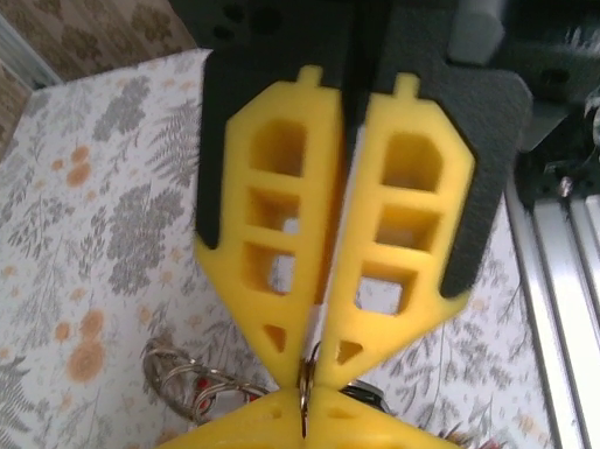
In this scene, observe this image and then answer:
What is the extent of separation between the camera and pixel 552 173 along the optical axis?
418 mm

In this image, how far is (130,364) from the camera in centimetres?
45.4

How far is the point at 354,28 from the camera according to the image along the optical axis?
86 mm

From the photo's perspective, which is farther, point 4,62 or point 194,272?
point 4,62

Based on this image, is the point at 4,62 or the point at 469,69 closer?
the point at 469,69

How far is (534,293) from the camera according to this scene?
1.233ft

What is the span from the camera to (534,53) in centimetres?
9.9

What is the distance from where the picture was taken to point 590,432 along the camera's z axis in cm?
31.4

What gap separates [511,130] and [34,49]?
93.4 centimetres

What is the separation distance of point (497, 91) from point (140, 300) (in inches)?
18.73

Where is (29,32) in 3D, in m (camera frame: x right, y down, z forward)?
(-0.460, -0.327, 0.776)

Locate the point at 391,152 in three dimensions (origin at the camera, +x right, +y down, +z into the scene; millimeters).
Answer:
(17, -13, 86)

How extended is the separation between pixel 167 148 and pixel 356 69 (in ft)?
1.824

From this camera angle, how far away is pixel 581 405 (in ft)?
1.064

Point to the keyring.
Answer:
(304, 397)

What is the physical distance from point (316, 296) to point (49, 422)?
18.69 inches

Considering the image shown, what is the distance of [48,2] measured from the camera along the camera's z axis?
0.726m

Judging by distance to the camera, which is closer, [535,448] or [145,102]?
[535,448]
